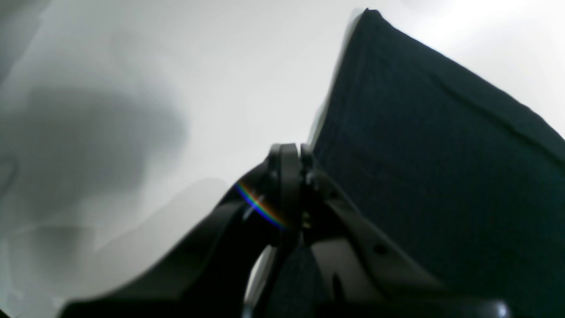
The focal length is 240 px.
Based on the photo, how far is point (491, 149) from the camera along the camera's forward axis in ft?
0.818

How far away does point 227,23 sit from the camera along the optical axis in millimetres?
202

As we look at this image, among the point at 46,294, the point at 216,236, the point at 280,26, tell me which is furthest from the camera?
the point at 280,26

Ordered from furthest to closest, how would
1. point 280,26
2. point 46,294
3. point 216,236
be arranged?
point 280,26 > point 46,294 > point 216,236

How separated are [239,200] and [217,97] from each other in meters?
0.131

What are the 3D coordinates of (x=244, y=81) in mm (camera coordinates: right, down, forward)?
(-35, -66, 198)

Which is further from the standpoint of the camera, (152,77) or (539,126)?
(539,126)

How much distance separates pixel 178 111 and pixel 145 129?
0.087ft

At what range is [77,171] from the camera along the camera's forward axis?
6.32 inches

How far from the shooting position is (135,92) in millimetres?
177

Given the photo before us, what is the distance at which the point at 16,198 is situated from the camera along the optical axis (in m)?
0.151

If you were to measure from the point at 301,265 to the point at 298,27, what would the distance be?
0.675 ft

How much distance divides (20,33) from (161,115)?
0.376 feet

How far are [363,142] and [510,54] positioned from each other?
229mm

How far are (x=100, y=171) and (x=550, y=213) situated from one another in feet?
1.343

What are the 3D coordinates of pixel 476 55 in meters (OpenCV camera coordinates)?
(0.212, -0.118, 0.265)

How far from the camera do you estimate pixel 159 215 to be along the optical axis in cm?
16.7

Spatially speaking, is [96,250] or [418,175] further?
[418,175]

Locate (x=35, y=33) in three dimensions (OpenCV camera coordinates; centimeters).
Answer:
(-18.2, -9.2, 16.9)

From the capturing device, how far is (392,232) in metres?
0.202

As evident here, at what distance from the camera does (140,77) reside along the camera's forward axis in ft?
0.588

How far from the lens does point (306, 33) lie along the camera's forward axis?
0.218 meters
